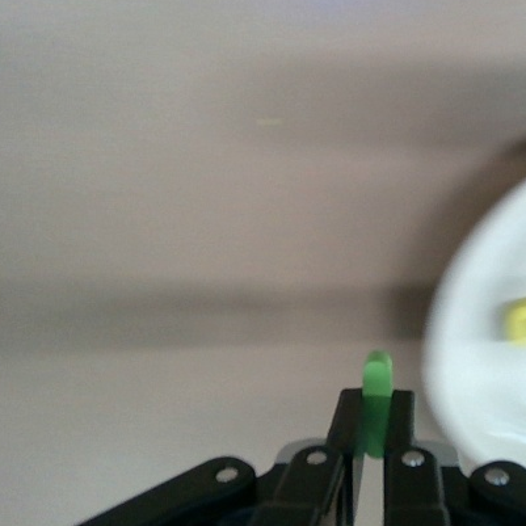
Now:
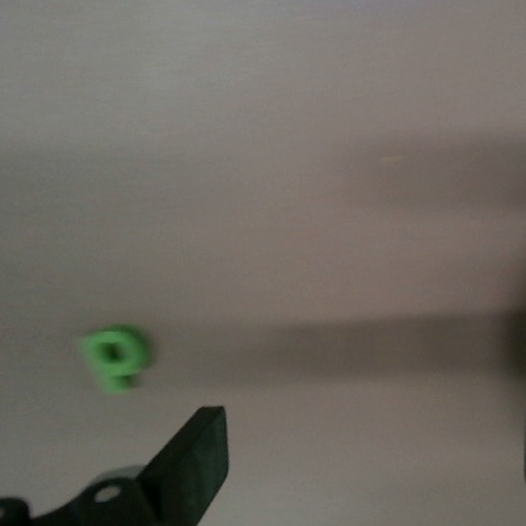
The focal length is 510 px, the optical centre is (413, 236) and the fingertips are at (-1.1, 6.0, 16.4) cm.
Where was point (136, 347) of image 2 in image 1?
out of view
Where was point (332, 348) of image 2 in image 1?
[198, 314]
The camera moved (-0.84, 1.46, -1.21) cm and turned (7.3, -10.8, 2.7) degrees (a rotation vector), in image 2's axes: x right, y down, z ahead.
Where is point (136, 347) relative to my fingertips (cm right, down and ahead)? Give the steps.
Same point in image 1: out of view, so can't triangulate
Depth ≈ 23.6 cm
Right of the camera ≈ -13.0 cm
Down from the camera ≈ 5.2 cm
From the fingertips = (right, down, depth) − fingertips = (-13.0, 5.2, 23.6) − (-1.1, 6.0, 16.4) = (-11.9, -0.8, 7.2) cm
If I closed now, would that point be between the fingertips? no
